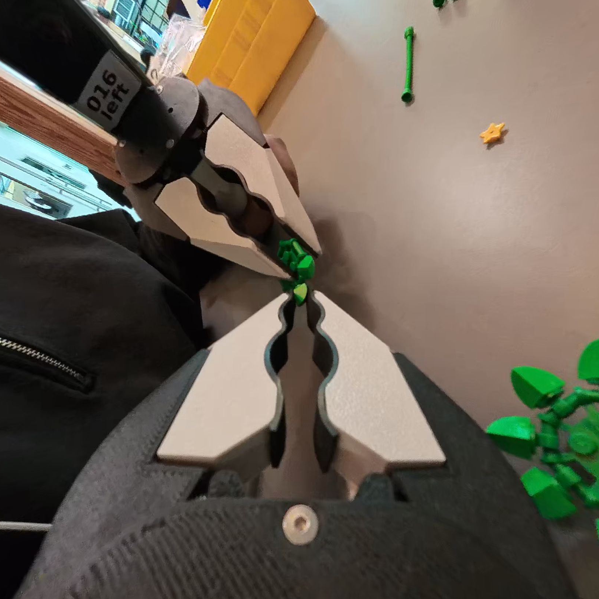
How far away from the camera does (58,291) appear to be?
0.229 metres

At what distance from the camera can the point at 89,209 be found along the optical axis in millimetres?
4475

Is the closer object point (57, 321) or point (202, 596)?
point (202, 596)

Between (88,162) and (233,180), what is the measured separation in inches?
74.99

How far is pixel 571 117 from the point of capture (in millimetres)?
123

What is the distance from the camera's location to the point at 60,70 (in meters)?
0.158

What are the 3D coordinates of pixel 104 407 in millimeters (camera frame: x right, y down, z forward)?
(-121, 68, 181)

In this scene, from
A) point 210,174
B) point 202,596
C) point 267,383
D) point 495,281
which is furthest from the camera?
point 210,174

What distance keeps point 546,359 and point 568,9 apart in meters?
0.161

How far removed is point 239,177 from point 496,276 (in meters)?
0.134

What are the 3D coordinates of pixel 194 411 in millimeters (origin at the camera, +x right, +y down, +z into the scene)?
(-26, 28, 73)

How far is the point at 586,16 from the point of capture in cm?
13.4

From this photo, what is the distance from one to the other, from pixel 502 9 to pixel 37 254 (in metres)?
0.356

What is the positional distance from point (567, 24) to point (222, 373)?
20.8cm

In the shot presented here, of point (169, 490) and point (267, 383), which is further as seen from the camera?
point (267, 383)

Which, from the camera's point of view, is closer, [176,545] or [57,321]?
[176,545]

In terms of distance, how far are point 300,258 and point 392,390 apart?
0.286 feet

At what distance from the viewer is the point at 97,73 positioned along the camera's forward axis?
0.564 feet

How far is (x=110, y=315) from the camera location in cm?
22.5

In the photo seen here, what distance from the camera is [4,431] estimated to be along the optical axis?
0.152 metres

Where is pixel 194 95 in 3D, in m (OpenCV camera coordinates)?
(-0.061, -0.119, 0.185)

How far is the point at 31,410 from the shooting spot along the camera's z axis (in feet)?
0.541

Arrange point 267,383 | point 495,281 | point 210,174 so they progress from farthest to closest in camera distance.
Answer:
point 210,174 → point 495,281 → point 267,383
